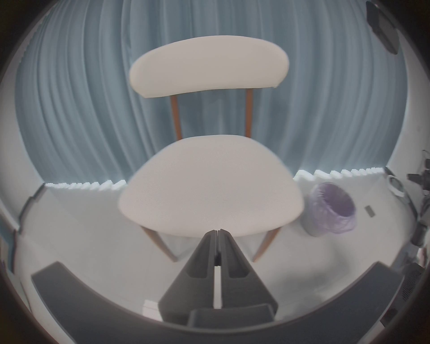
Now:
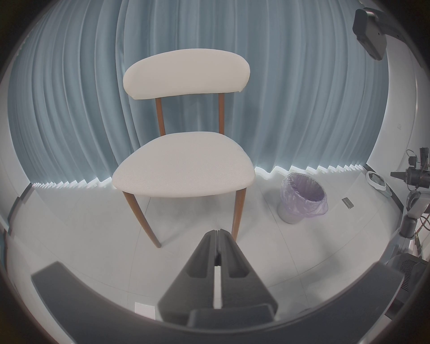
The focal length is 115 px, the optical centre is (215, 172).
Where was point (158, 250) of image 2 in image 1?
[173, 263]
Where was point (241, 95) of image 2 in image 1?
[270, 91]
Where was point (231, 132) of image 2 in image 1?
[257, 134]
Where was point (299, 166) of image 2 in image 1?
[324, 170]
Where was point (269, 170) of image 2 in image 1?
[293, 175]
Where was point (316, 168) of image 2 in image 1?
[340, 171]
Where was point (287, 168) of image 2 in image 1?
[312, 172]
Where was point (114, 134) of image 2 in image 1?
[126, 136]
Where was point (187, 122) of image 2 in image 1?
[207, 123]
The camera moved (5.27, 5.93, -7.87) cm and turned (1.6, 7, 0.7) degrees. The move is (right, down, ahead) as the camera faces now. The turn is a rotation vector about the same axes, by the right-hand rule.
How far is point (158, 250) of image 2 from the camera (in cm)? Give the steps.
Same point in image 1: (173, 263)
Lens distortion: too large to triangulate
Depth ≈ 52.3 cm
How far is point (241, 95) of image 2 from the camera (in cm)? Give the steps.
Same point in image 1: (270, 91)
Lens distortion: too large to triangulate
Depth ≈ 64.5 cm
